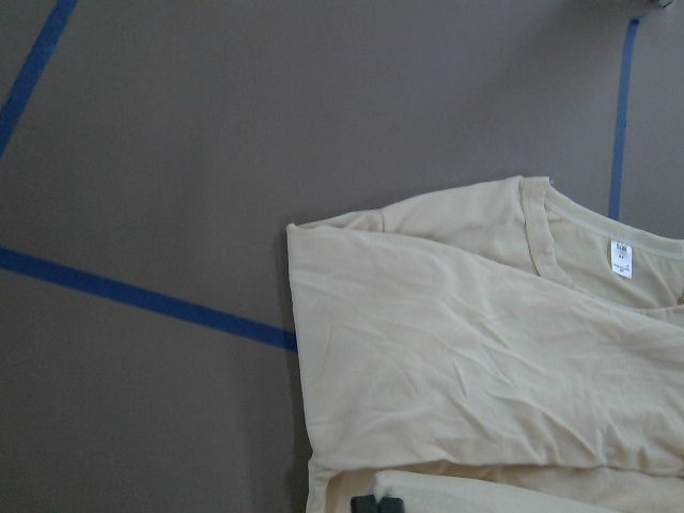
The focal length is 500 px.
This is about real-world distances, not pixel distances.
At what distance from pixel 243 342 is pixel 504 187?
8.47 inches

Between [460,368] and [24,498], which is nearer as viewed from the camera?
[24,498]

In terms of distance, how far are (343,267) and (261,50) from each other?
15.5 cm

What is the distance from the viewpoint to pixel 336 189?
32.3cm

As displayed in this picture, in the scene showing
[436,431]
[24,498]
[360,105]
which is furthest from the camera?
[360,105]

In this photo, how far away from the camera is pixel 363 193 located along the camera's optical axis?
12.96 inches

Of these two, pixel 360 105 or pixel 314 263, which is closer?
pixel 314 263

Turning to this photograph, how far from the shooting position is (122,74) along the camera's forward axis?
296 mm

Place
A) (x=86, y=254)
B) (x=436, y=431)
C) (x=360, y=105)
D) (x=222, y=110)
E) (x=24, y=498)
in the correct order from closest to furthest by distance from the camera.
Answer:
1. (x=24, y=498)
2. (x=86, y=254)
3. (x=436, y=431)
4. (x=222, y=110)
5. (x=360, y=105)

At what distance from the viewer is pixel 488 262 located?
34.4 cm

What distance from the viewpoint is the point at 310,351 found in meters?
0.288

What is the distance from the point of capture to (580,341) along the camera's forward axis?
0.352 metres

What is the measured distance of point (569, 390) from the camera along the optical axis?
1.089ft

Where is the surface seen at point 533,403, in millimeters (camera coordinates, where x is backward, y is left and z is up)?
(-317, -122, -92)

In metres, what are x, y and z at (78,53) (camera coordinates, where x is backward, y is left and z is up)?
(-0.290, 0.155, 0.121)

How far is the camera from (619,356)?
0.359m

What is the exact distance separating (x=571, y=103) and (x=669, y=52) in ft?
0.480

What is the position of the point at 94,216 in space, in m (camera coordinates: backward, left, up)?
(-0.273, 0.136, 0.024)

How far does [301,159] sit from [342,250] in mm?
65

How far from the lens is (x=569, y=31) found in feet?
1.402

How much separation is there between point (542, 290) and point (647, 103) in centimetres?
22.2

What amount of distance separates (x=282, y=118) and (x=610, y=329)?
0.913 ft
